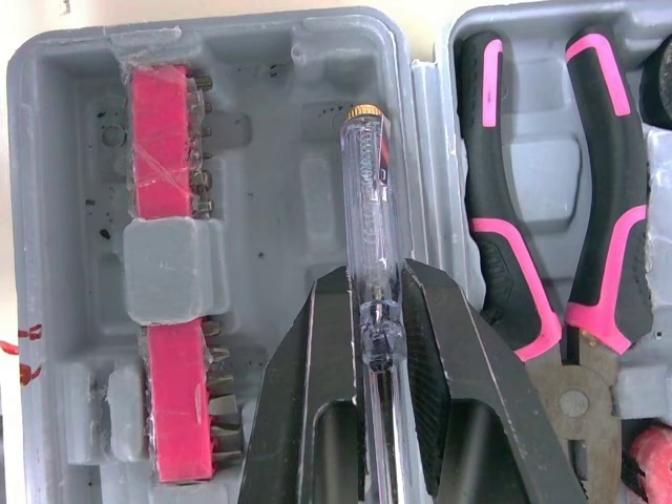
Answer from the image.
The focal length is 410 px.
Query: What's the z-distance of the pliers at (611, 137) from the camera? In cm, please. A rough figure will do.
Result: I'd estimate 12 cm.
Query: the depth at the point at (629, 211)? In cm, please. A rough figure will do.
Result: Maybe 11 cm.
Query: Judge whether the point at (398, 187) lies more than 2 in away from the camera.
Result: Yes.
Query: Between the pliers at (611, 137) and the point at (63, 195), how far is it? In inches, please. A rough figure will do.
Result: Just about 6 in.
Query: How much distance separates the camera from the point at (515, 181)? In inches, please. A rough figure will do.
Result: Approximately 5 in.
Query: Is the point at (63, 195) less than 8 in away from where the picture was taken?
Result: Yes.
